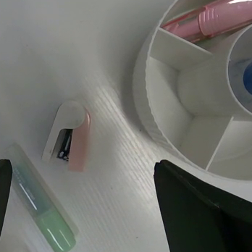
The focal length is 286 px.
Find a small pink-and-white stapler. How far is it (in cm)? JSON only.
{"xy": [71, 137], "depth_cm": 27.0}
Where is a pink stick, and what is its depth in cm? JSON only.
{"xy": [219, 11], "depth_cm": 21.6}
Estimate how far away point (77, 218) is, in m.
0.294
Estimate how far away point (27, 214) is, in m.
0.294
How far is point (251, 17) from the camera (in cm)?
21.4
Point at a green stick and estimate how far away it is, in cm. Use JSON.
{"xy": [44, 209], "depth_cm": 28.8}
